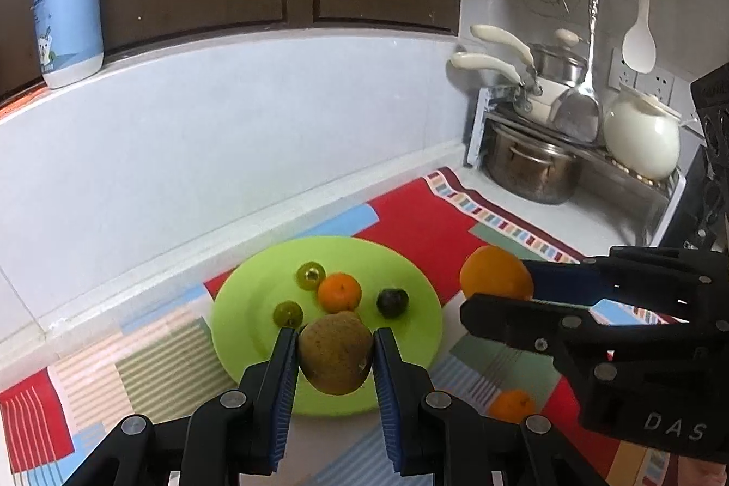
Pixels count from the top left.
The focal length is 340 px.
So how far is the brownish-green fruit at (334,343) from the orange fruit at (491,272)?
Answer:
About 71 millimetres.
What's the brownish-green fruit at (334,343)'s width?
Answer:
The brownish-green fruit at (334,343): about 24 millimetres.
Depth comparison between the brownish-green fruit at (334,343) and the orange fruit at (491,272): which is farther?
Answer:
The orange fruit, by depth.
